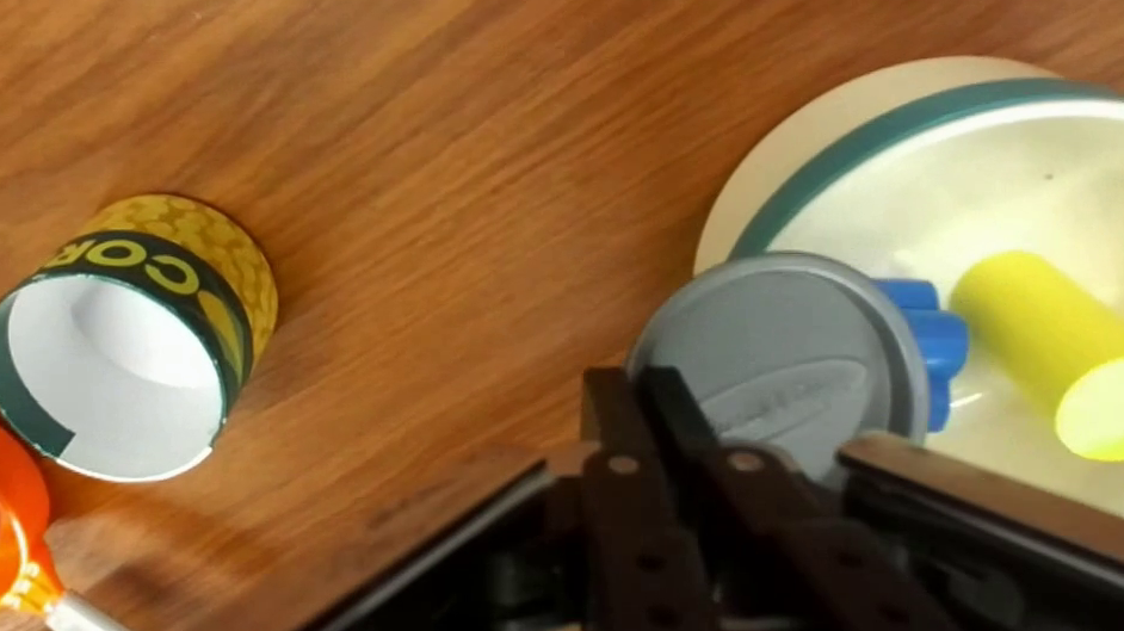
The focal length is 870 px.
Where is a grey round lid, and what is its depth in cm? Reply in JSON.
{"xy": [788, 340], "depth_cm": 17.1}
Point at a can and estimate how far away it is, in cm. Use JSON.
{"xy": [197, 257], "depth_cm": 23.8}
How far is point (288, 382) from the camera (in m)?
0.289
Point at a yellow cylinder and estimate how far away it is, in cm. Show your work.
Pixel: (1061, 347)
Endpoints: (1036, 405), (1109, 306)
Size in pixels = sqrt((1109 - 1036)^2 + (405 - 306)^2) = 123 px
True size ≈ 3.1 cm
Depth = focal length * true size / size in pixels = 870 * 3.1 / 123 = 21.9 cm
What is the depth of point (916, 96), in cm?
20.7
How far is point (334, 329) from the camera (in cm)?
27.8
